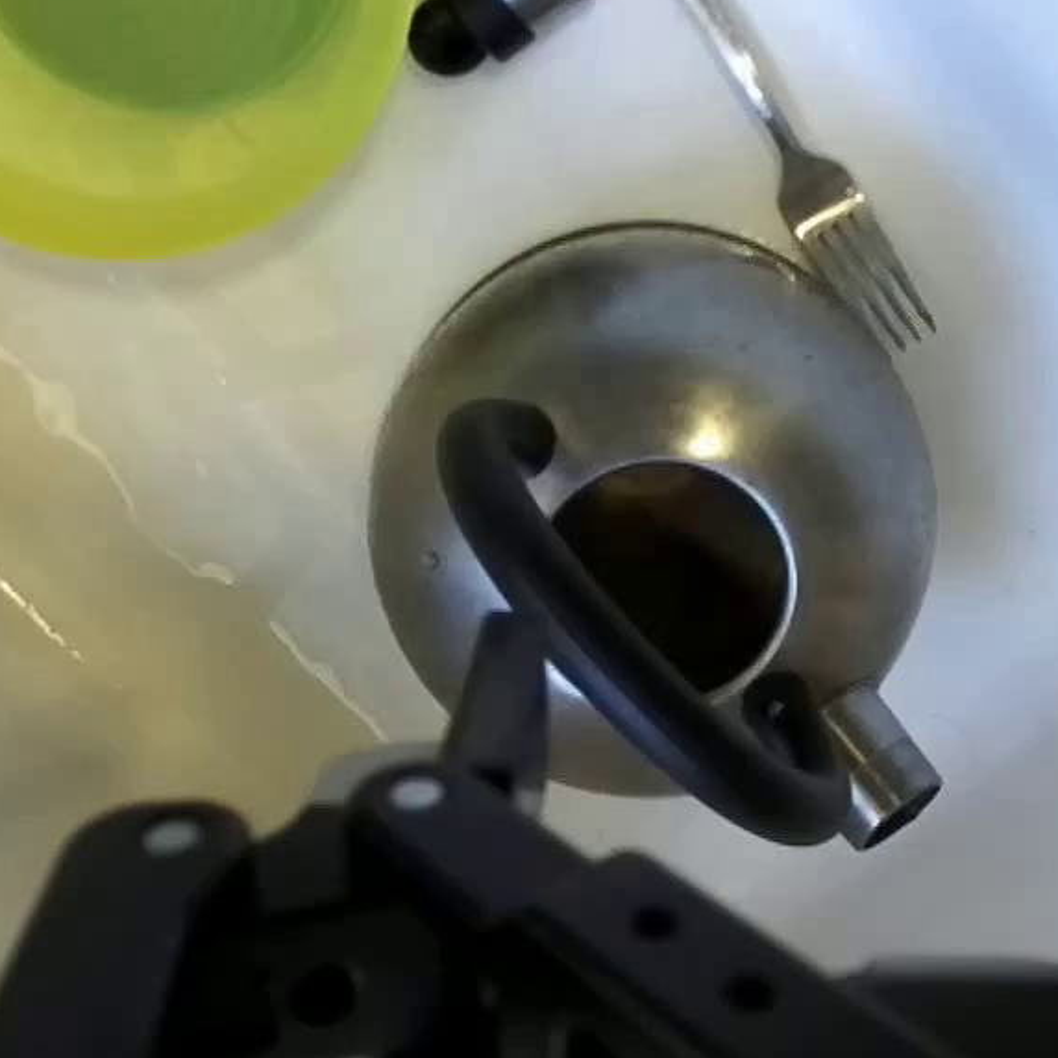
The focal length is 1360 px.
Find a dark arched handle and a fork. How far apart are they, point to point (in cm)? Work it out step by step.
Dark arched handle: at (766, 779), depth ≈ 30.1 cm
Fork: at (825, 206), depth ≈ 46.9 cm
Offset in the image plane ≈ 17.0 cm
Depth offset = 46.9 - 30.1 = 16.8 cm
Total distance = √(offset in the image plane² + depth offset²) = √(17.0² + 16.8²) = 23.9 cm
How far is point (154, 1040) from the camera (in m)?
0.09
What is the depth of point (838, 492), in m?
0.40
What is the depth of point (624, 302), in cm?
40.2
